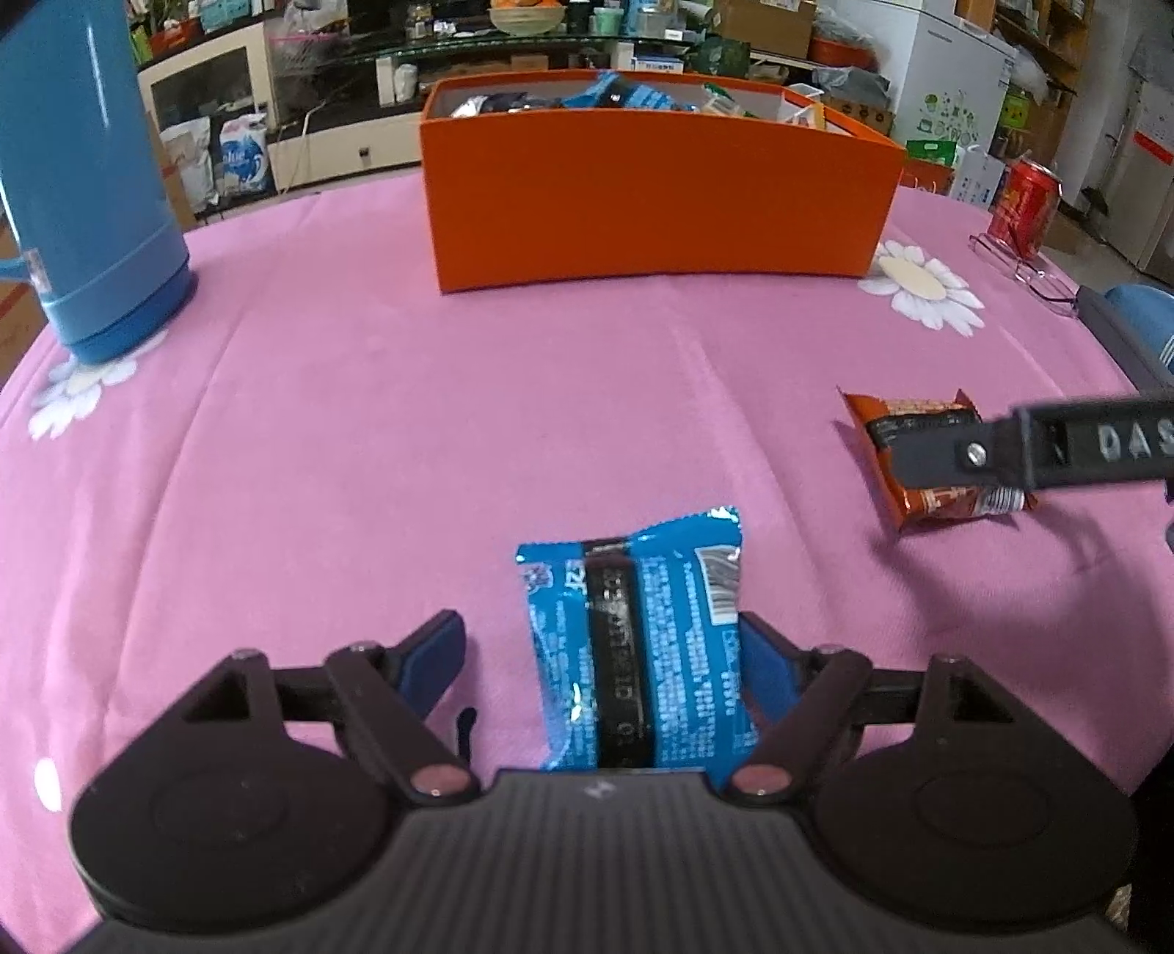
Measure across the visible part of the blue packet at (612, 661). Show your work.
True size ~ 5.3 cm
Edge pixels: (539, 671), (739, 644)
Size in pixels = sqrt((739 - 539)**2 + (671 - 644)**2) = 202 px
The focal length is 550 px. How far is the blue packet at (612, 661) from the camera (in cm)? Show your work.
Depth = focal length * true size / size in pixels = 550 * 5.3 / 202 = 14.4 cm
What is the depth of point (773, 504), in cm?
20.5
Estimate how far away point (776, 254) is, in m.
0.306
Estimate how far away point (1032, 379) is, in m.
0.282
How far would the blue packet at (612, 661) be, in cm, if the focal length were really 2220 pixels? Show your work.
Depth = focal length * true size / size in pixels = 2220 * 5.3 / 202 = 58.2 cm
